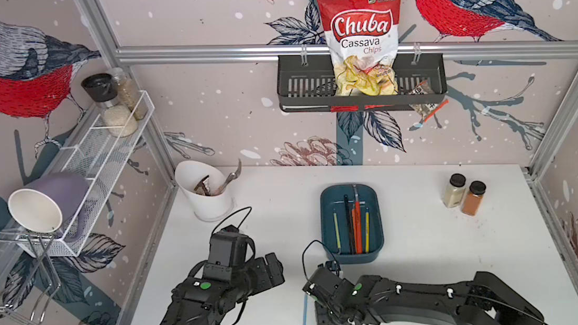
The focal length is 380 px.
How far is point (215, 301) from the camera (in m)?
0.570
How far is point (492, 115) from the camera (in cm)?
116.1
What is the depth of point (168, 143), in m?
1.199
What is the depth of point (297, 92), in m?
0.948
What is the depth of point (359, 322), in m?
0.663
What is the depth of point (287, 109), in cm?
93.1
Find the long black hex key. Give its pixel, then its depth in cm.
(345, 196), 113.1 cm
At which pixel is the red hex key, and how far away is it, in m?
(358, 208), 1.109 m
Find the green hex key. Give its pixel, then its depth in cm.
(337, 225), 109.7 cm
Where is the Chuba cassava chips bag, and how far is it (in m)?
(361, 32), 0.823 m
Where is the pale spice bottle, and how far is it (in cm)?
(454, 192), 108.7 cm
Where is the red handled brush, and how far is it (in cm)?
(415, 127), 118.5 cm
